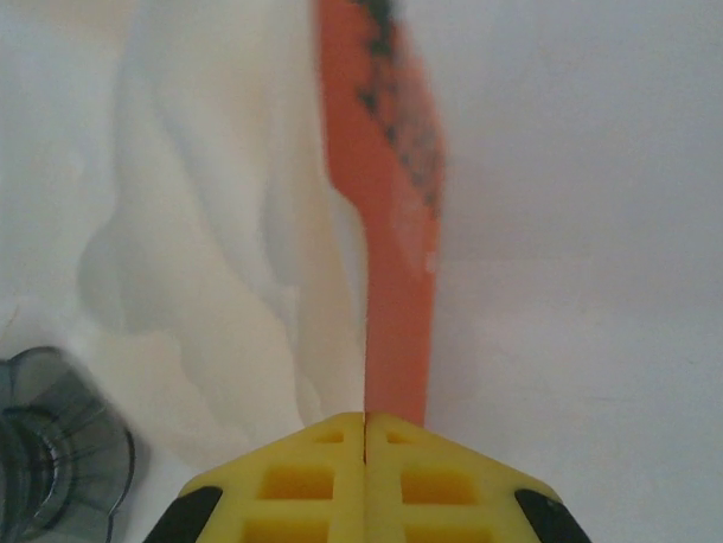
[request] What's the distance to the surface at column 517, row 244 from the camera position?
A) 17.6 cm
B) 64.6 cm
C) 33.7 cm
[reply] A)
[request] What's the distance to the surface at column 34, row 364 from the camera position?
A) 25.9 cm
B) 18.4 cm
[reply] B)
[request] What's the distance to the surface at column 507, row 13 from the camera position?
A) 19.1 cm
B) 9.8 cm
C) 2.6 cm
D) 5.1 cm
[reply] A)
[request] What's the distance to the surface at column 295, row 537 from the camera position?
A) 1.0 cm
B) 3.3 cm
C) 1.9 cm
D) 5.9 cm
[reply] D)
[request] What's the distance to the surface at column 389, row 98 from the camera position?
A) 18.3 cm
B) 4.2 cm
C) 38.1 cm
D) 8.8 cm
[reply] A)
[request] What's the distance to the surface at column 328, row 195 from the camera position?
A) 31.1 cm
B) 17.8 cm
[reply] B)
